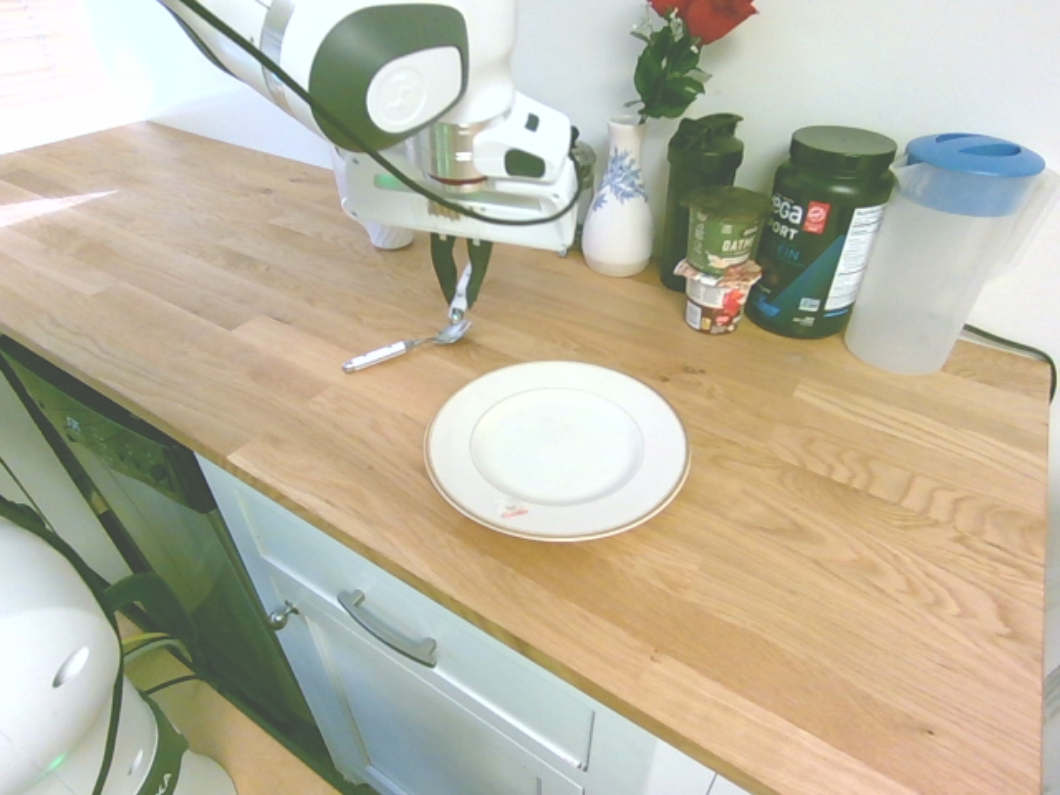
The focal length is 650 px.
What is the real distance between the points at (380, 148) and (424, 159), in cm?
8.7
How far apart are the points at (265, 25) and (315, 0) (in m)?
0.037
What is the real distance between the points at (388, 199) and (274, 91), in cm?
16.2
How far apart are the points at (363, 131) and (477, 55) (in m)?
0.100
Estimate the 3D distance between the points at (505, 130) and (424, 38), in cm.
12.1
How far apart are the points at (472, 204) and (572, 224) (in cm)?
8.4
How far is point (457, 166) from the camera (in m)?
0.484
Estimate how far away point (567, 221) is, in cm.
53.0
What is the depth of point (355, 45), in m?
0.350
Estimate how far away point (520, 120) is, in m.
0.493
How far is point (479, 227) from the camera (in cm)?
55.5
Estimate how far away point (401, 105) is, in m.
0.384
